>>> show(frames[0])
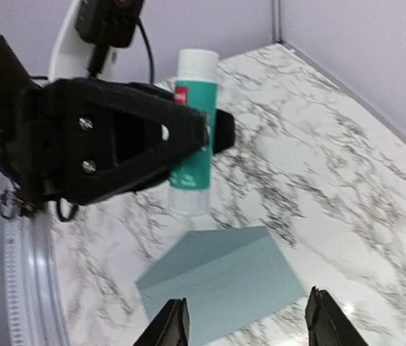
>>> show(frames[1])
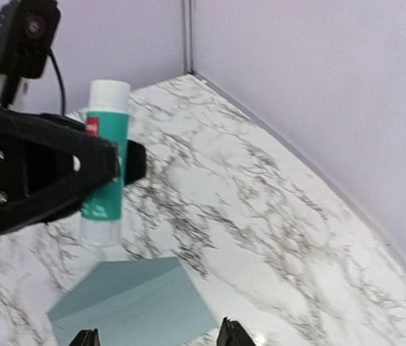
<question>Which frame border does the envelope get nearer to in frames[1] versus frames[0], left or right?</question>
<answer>left</answer>
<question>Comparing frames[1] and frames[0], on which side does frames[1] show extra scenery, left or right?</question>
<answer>right</answer>
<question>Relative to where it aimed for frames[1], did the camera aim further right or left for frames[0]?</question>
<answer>left</answer>
